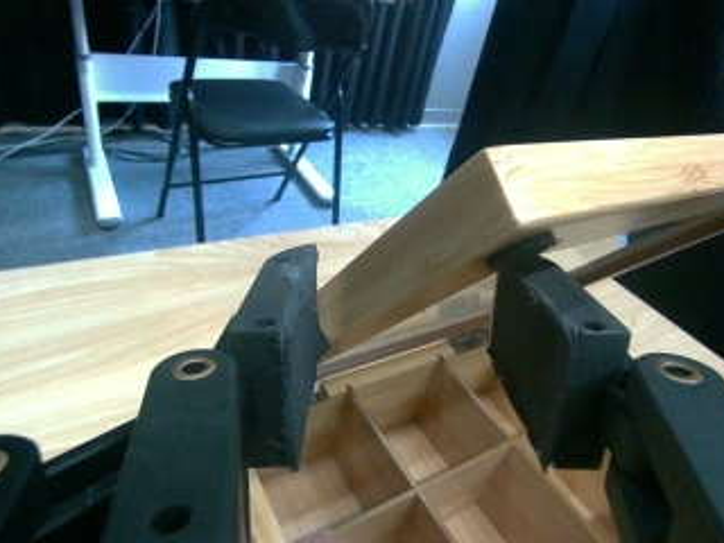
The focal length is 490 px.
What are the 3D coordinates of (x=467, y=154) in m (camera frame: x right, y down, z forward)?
(0.307, -0.341, 1.439)

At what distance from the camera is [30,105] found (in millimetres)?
1735

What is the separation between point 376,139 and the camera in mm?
2356

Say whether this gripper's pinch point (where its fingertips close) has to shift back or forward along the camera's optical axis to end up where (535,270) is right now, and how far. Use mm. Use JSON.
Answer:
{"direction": "back", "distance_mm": 22}

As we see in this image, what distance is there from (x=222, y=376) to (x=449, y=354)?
0.268 meters

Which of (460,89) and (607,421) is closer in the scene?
(607,421)

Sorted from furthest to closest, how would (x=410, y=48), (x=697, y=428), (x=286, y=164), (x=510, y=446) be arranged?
(x=410, y=48), (x=286, y=164), (x=510, y=446), (x=697, y=428)

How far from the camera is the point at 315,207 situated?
1.742 m

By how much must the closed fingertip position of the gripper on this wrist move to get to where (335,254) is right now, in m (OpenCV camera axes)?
(-0.037, -0.025, 0.406)

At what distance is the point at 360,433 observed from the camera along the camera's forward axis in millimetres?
276

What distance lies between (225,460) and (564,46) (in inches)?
58.47

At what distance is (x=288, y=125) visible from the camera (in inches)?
47.76

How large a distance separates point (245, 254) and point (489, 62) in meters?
1.104

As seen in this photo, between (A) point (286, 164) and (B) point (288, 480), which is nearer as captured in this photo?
(B) point (288, 480)

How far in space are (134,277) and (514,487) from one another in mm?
346

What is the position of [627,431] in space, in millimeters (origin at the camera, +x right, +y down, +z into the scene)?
(39, 23, 71)

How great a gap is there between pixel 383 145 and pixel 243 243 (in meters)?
1.901

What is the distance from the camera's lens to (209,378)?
68 millimetres

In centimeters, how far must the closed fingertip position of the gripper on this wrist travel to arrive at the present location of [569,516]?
20.5

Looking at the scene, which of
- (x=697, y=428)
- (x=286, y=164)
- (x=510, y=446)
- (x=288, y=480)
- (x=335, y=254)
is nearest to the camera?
(x=697, y=428)

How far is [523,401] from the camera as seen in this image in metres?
0.089

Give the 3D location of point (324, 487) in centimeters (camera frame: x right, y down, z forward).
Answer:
(-2.3, 13.4, 30.3)

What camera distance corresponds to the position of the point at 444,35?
2.374 m

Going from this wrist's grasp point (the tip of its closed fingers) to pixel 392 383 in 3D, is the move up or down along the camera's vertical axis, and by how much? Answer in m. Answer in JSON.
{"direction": "down", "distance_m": 0.062}

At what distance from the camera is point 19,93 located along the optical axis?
5.582 feet

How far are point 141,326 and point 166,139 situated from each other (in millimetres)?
1762
